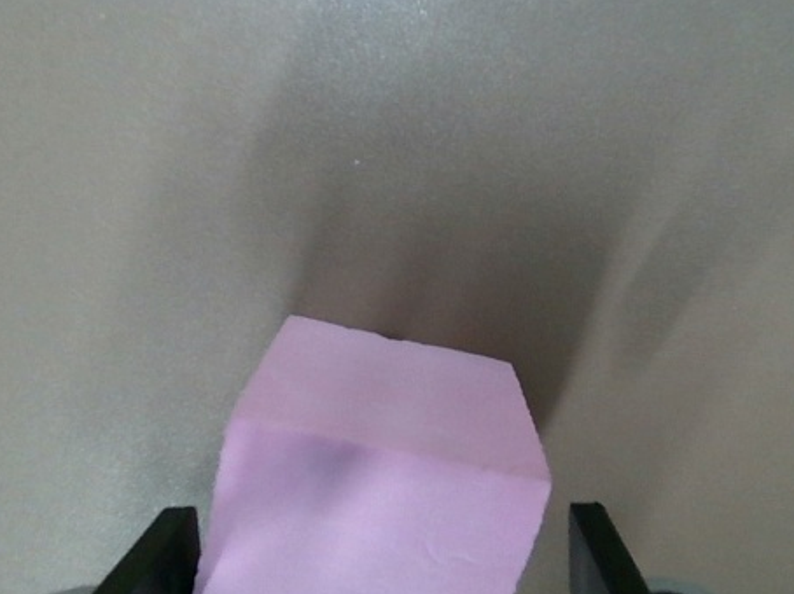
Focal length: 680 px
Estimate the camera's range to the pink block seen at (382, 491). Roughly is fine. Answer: 5 inches
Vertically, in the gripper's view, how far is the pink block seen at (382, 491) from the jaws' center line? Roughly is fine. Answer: Up 1 inch
